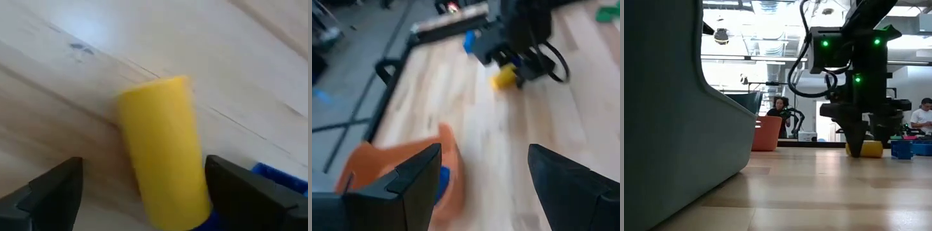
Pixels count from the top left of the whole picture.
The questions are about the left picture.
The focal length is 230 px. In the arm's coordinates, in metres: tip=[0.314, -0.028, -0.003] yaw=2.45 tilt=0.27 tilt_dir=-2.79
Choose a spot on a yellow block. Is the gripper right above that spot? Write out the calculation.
Yellow block: pixel (166, 151)
Going straight down, the gripper lands at: (144, 166)
Gap right in the image ≈ 0.004 m
Gap up in the image ≈ 0.012 m
Image right, in the arm's axes = (cos(yaw), sin(yaw)) = (cos(2.45), sin(2.45)) = (-0.770, 0.638)
Image up, in the arm's axes = (-sin(yaw), cos(yaw)) = (-0.638, -0.770)
Move = gap right × image right + gap up × image up = 0.004 × (-0.770, 0.638) + 0.012 × (-0.638, -0.770) = (-0.011, -0.007) m
New position = tip + move = (0.314, -0.028) + (-0.011, -0.007) = (0.303, -0.035) m
Length of the move = √((-0.011)² + (-0.007)²) = 0.013 m
Lined up (within 0.02 m)? 0.013 < 0.02, so yes
